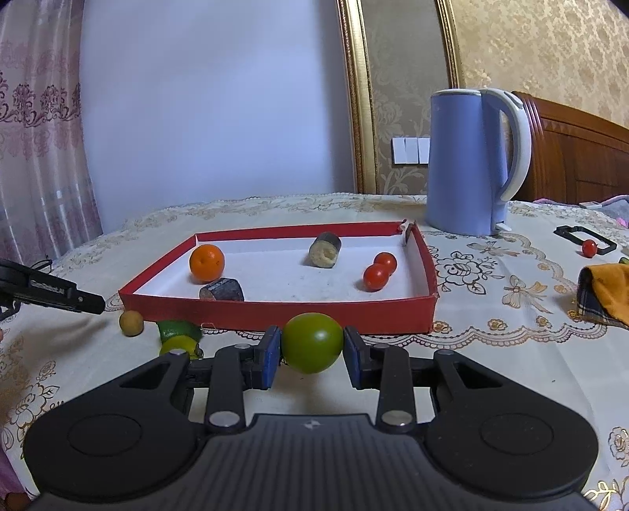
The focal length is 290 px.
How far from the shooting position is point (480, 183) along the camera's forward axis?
1.264ft

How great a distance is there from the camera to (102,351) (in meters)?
0.230

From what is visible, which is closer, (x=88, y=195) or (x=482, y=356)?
(x=482, y=356)

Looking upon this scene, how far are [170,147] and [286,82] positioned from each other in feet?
1.763

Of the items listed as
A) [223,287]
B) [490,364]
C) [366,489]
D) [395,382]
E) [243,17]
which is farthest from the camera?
[243,17]

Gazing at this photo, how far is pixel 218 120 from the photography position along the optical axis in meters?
1.000

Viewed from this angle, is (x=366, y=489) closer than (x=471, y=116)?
Yes

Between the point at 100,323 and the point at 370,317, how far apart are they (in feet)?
0.992

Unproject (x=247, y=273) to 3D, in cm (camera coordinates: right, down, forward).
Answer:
(-8.1, 1.3, 36.4)

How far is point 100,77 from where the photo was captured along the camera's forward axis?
0.904m

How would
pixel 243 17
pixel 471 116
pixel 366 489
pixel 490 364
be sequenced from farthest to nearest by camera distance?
1. pixel 243 17
2. pixel 471 116
3. pixel 490 364
4. pixel 366 489

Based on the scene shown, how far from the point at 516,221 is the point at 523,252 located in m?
0.175

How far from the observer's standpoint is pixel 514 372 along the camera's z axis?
167 millimetres

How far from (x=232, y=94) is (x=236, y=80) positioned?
5.9 cm

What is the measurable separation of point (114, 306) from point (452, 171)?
0.519 metres

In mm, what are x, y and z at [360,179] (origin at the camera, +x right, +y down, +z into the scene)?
(164, -285, 964)

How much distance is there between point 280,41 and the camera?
2.830 ft

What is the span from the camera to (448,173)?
41.2 cm

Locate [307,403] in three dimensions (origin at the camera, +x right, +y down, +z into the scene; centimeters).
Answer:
(-0.3, 9.1, 17.7)

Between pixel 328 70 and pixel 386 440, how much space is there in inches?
44.45

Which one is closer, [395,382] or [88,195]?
[395,382]

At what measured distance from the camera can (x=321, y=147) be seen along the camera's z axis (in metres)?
1.026

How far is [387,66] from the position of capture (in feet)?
2.645
